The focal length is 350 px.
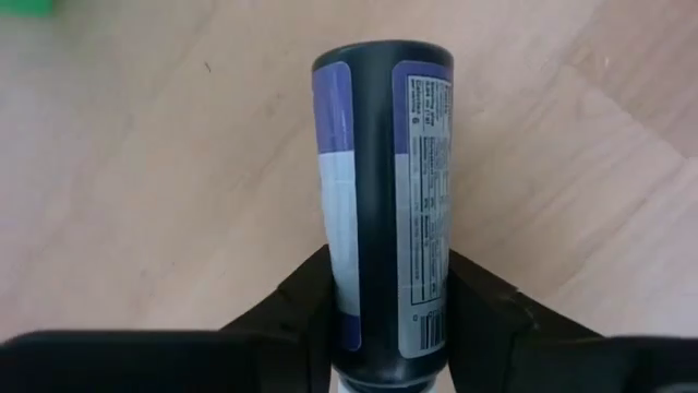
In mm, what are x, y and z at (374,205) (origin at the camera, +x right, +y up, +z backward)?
(5, -1, -75)

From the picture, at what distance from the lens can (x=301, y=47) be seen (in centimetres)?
11.5

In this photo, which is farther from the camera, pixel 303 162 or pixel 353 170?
pixel 303 162

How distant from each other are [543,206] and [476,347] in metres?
0.056

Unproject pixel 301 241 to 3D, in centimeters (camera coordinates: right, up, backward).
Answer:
(-1.7, -1.4, -11.7)

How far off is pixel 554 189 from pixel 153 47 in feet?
0.461

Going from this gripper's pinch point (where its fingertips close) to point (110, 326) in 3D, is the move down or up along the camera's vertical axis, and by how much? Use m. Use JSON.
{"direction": "down", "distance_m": 0.027}

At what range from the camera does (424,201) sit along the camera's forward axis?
0.076 meters

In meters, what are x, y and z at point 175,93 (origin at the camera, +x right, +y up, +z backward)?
(-0.061, 0.037, -0.121)

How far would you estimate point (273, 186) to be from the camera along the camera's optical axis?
0.387 feet

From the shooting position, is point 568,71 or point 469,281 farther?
point 568,71

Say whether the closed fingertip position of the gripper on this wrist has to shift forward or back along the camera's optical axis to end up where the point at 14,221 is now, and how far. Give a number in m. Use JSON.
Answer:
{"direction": "forward", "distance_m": 0.022}

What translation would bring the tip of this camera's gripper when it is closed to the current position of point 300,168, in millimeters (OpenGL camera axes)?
(-27, 30, -7)

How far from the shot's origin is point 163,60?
0.121m

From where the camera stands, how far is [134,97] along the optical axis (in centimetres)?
12.3

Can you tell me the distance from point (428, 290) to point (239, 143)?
79 millimetres

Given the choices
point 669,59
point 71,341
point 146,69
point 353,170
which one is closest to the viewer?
point 71,341

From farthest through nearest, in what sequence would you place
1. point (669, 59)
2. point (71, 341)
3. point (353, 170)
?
1. point (669, 59)
2. point (353, 170)
3. point (71, 341)

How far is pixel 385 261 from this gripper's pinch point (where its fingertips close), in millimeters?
34

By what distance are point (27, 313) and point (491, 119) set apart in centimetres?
18.0

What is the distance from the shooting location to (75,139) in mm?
126

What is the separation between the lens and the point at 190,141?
0.397ft

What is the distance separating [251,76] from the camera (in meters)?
0.117

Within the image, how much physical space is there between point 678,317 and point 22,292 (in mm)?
224

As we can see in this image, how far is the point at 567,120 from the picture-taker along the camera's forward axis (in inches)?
4.16

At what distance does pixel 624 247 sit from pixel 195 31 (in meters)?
0.154

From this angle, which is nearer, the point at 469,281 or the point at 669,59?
the point at 469,281
